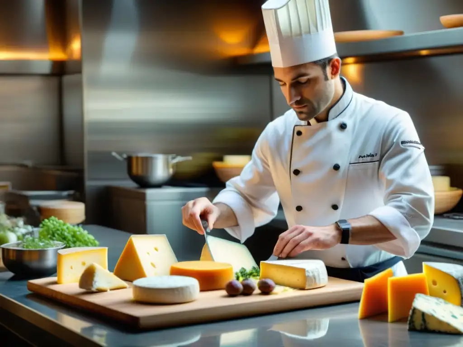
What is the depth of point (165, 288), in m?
1.717
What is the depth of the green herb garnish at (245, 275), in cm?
193.3
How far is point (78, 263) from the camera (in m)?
1.947
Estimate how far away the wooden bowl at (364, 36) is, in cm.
306.3
